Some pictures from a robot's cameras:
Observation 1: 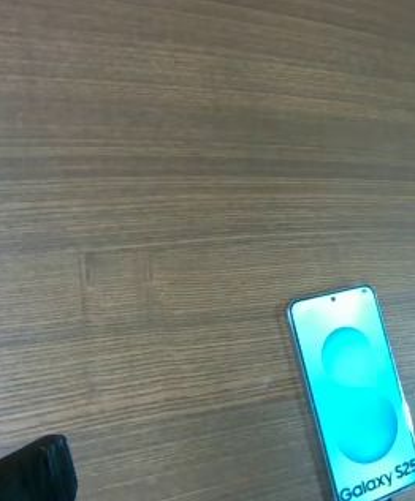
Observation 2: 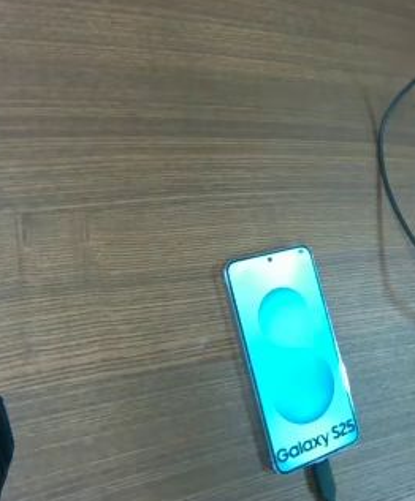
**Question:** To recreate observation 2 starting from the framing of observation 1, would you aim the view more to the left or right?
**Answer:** right

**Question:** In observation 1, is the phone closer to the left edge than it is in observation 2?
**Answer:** no

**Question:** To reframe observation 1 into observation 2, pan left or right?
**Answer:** right

